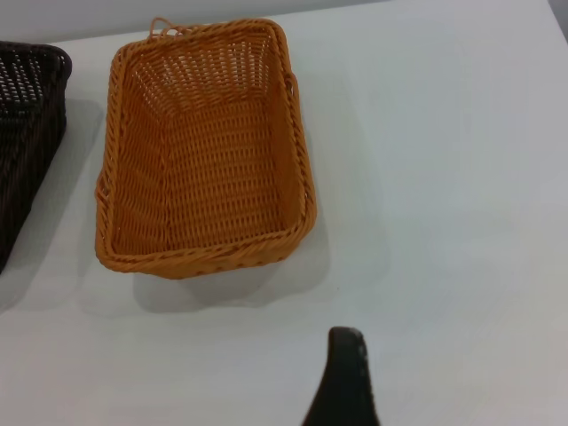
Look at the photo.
Q1. What's the 3D distance the brown basket seen at (x=209, y=151) to pixel (x=93, y=78)?
A1. The direct distance between the brown basket seen at (x=209, y=151) and pixel (x=93, y=78) works out to 8.4 inches.

Q2. Check whether the distance from the camera to pixel (x=514, y=268) exceeds 12 inches. (yes/no)
A2. yes

Q3. Tell me how far into the scene pixel (x=397, y=384) sits, measured from the camera.
A3. The distance from the camera to pixel (x=397, y=384) is 18.1 inches.

Q4. the depth at the brown basket seen at (x=209, y=151)?
A4. Seen from the camera, the brown basket seen at (x=209, y=151) lies at a depth of 24.4 inches.

Q5. depth from camera for pixel (x=93, y=78)
A5. The z-distance from the camera to pixel (x=93, y=78) is 28.0 inches.

